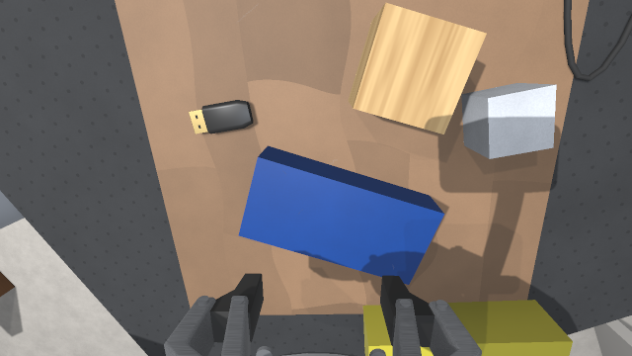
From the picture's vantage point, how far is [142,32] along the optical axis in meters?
0.177

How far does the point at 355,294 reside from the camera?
0.231m

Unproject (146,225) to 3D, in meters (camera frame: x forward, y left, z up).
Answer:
(0.221, 0.126, -0.036)

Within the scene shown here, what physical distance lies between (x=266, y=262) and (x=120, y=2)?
0.189 m

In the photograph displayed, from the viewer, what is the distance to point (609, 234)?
0.676ft

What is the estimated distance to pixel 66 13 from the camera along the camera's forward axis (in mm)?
176

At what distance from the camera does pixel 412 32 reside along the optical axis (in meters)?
0.129

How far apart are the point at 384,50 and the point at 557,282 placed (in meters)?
0.218

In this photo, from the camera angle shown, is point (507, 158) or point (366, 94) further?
point (507, 158)

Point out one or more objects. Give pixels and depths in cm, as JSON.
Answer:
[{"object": "plug", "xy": [221, 117], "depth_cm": 18.4}, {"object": "cube", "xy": [414, 67], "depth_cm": 13.4}, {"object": "block", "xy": [339, 216], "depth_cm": 17.9}]

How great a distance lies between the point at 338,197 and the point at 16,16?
0.220 meters

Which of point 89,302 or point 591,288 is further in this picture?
point 89,302

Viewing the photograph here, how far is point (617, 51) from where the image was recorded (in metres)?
0.165

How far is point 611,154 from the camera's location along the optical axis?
18.8 centimetres

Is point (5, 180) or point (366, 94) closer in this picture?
point (366, 94)

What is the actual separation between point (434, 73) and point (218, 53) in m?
0.123

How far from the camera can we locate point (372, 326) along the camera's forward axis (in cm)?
21.4

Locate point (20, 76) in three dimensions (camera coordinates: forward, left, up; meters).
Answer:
(0.190, 0.188, 0.064)
